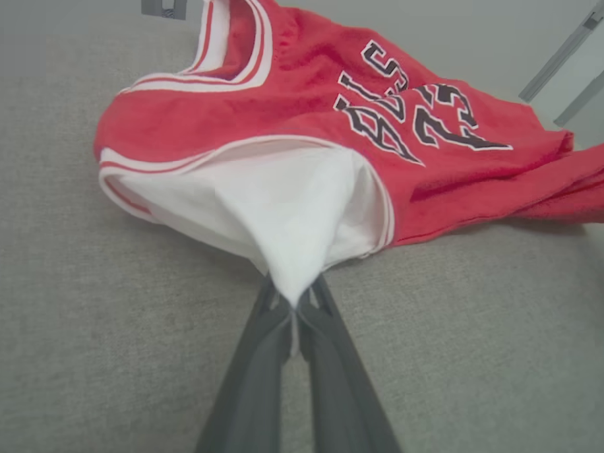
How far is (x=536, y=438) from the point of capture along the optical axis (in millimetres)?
152

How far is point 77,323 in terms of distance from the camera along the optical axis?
0.111 metres

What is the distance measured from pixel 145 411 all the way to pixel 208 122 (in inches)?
5.34

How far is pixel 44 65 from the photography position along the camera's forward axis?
18.5 centimetres

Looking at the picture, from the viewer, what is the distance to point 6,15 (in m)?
0.212

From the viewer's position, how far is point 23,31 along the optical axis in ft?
0.671

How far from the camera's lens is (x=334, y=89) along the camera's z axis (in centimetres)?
23.6

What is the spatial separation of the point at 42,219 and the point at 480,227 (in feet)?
0.817

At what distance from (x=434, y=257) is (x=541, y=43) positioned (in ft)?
3.203

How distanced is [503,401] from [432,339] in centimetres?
4.5

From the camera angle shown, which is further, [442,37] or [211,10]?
[442,37]

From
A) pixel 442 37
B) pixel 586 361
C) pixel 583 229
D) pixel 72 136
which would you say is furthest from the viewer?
pixel 442 37

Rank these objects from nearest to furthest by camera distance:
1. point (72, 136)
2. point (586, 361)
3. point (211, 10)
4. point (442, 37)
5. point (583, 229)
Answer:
1. point (72, 136)
2. point (586, 361)
3. point (211, 10)
4. point (583, 229)
5. point (442, 37)

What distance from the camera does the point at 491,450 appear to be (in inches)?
5.54

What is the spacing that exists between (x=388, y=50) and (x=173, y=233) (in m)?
0.230

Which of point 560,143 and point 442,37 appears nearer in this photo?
point 560,143

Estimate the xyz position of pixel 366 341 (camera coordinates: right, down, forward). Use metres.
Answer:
(0.029, 0.052, 0.147)

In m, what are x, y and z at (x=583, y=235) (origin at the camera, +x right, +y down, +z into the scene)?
(0.250, 0.008, 0.283)

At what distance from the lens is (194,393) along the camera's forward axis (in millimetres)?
113

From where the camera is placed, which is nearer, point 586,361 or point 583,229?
point 586,361

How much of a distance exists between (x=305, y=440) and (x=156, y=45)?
28.0 centimetres

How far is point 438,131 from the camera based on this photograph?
248 mm

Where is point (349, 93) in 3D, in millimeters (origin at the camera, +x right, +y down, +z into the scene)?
(35, -98, 238)
